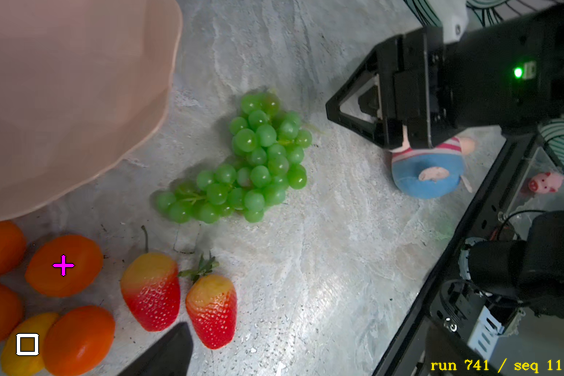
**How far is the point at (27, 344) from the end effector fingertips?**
around 21.4 cm

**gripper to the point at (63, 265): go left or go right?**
left

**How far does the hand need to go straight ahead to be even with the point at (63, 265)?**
around 7.5 cm

